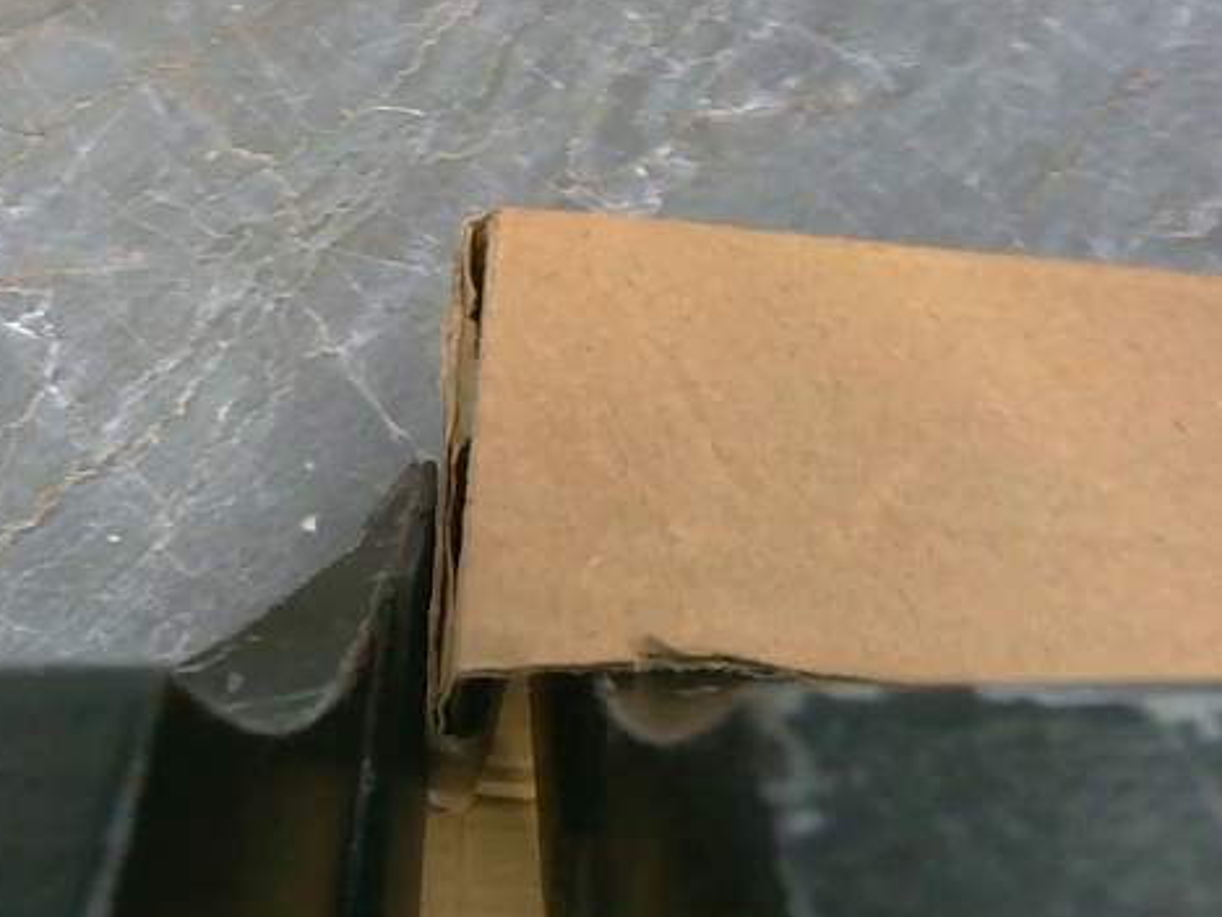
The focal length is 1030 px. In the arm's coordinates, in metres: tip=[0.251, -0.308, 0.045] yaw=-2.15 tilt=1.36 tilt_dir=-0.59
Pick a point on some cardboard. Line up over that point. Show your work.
Cardboard: pixel (827, 457)
Where the gripper would land: (482, 495)
Offset right in the picture ≈ 0.028 m
Offset up in the picture ≈ -0.019 m, after correcting for the viewing angle (in raw pixels, the point is above the landing spot)
Picture right, in the arm's axes = (cos(yaw), sin(yaw)) = (cos(-2.15), sin(-2.15)) = (-0.547, -0.837)
Picture up, in the arm's axes = (-sin(yaw), cos(yaw)) = (0.837, -0.547)
Move = offset right × picture right + offset up × picture up = 0.028 × (-0.547, -0.837) + (-0.019) × (0.837, -0.547) = (-0.031, -0.013) m
Goal = tip + move = (0.251, -0.308) + (-0.031, -0.013) = (0.220, -0.321) m
Distance to move = √((-0.031)² + (-0.013)²) = 0.034 m
Lined up to begin with (within 0.02 m)? 0.034 ≥ 0.02, so no
